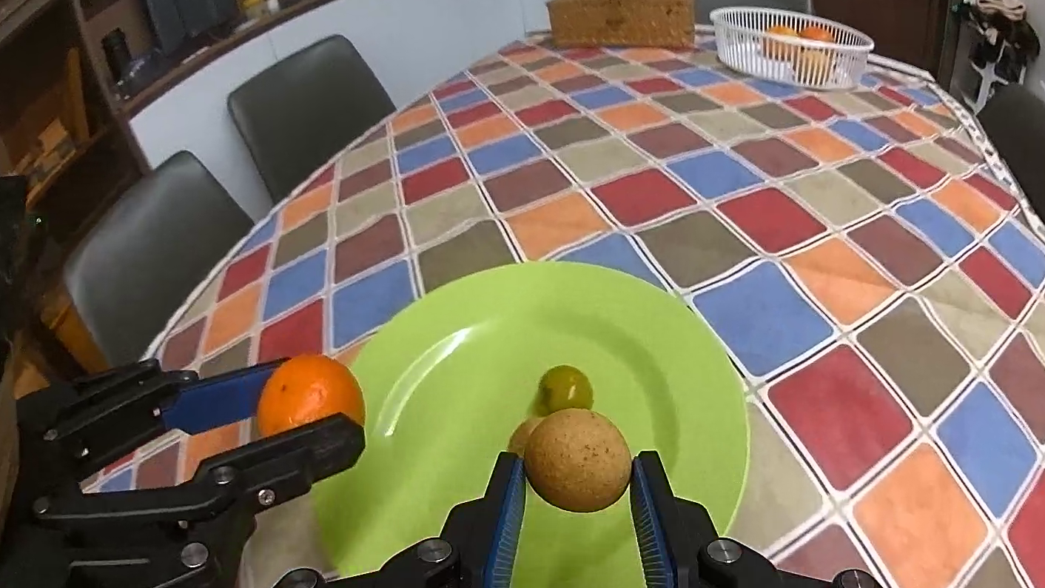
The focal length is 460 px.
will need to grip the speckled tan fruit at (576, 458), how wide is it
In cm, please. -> 2.7 centimeters
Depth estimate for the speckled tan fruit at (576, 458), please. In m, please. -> 0.112 meters
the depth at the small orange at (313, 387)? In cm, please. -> 12.8 centimeters
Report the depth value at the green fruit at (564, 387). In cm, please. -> 20.8 centimeters
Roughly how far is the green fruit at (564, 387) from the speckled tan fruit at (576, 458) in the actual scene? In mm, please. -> 97 millimeters
